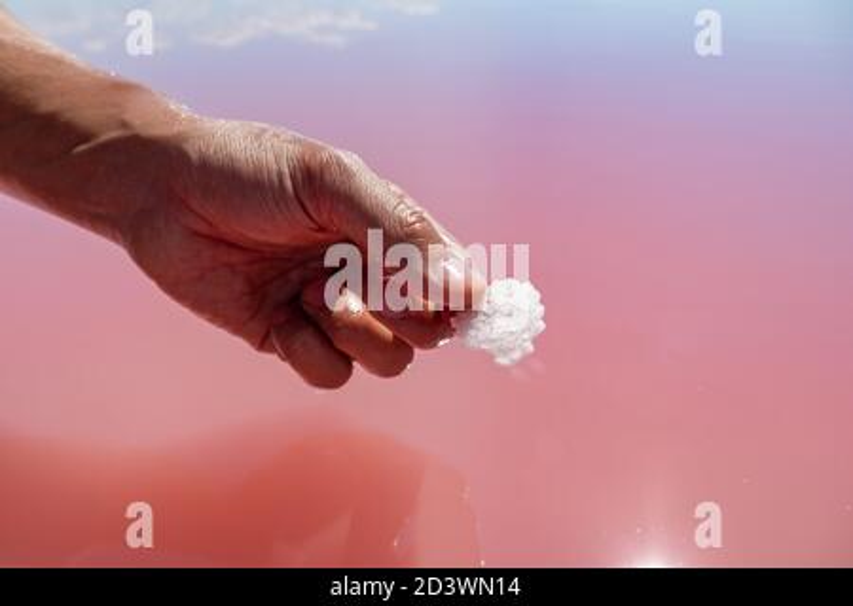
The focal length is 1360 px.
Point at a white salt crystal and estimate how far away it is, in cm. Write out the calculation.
Position in the image: (505, 320)
Endpoints: (480, 347), (535, 288)
Size in pixels = sqrt((535 - 480)^2 + (347 - 288)^2) = 81 px
Actual size ≈ 2.9 cm
Distance from the camera = focal length * actual size / size in pixels = 1360 * 2.9 / 81 = 48.7 cm
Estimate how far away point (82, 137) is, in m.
0.525
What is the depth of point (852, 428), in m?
0.536
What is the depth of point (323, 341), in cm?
54.0
